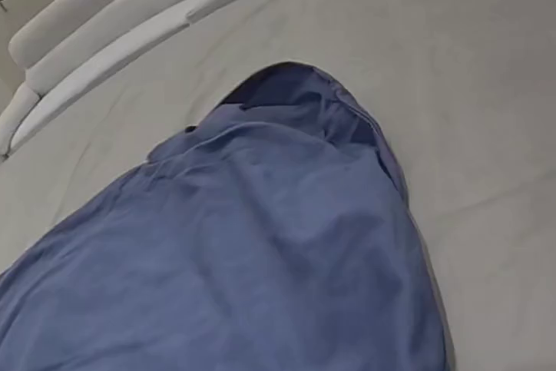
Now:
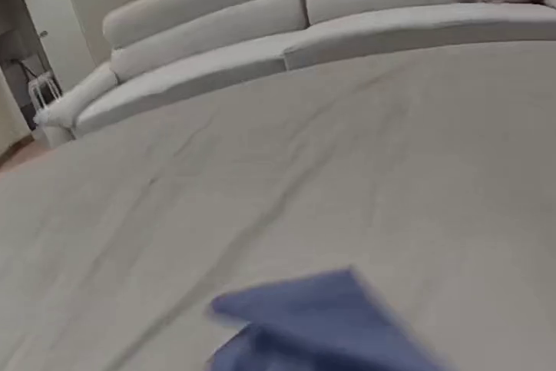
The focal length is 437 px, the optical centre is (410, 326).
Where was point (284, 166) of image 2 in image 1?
[191, 93]
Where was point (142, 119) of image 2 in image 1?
[68, 110]
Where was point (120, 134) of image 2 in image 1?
[53, 128]
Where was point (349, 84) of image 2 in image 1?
[239, 18]
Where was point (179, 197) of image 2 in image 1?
[112, 148]
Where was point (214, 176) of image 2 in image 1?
[137, 122]
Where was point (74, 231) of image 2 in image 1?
[33, 210]
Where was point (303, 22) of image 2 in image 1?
out of view
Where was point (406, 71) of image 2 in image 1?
out of view
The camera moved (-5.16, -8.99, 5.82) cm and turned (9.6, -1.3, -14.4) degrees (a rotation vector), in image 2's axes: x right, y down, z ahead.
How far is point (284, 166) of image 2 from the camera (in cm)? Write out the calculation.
Match in image 1: (191, 93)
Lens distortion: too large to triangulate
Depth ≈ 42.5 cm
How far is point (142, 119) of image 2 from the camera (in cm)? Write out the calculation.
Match in image 1: (68, 110)
Lens distortion: too large to triangulate
Depth ≈ 69.1 cm
